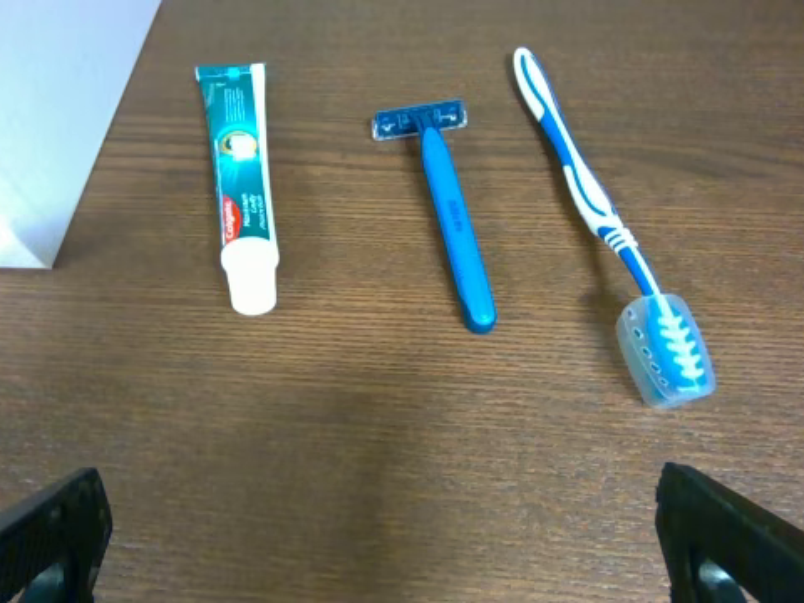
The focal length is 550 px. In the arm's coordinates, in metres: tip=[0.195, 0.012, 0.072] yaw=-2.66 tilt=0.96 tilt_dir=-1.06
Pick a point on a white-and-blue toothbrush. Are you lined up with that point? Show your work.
White-and-blue toothbrush: at (669, 362)
Going straight down, the gripper lands at: (379, 551)
Error right in the picture ~ 0.093 m
Error up in the picture ~ 0.052 m
Picture right, in the arm's axes = (cos(yaw), sin(yaw)) = (cos(-2.66), sin(-2.66)) = (-0.886, -0.463)
Picture up, in the arm's axes = (-sin(yaw), cos(yaw)) = (0.463, -0.886)
Move = error right * picture right + error up * picture up = 0.093 * (-0.886, -0.463) + 0.052 * (0.463, -0.886) = (-0.058, -0.089) m
New position = tip + move = (0.195, 0.012) + (-0.058, -0.089) = (0.137, -0.077) m
Distance to move = sqrt((-0.058)**2 + (-0.089)**2) = 0.106 m
Lined up (within 0.02 m)? 0.106 >= 0.02, so no
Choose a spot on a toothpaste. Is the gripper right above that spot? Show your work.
Toothpaste: at (230, 82)
Going straight down, the gripper lands at: (379, 551)
Error right in the picture ~ -0.071 m
Error up in the picture ~ 0.205 m
Picture right, in the arm's axes = (cos(yaw), sin(yaw)) = (cos(-2.66), sin(-2.66)) = (-0.886, -0.463)
Picture up, in the arm's axes = (-sin(yaw), cos(yaw)) = (0.463, -0.886)
Move = error right * picture right + error up * picture up = -0.071 * (-0.886, -0.463) + 0.205 * (0.463, -0.886) = (0.158, -0.149) m
New position = tip + move = (0.195, 0.012) + (0.158, -0.149) = (0.353, -0.137) m
Distance to move = sqrt(0.158**2 + (-0.149)**2) = 0.217 m
Lined up (within 0.02 m)? 0.217 >= 0.02, so no
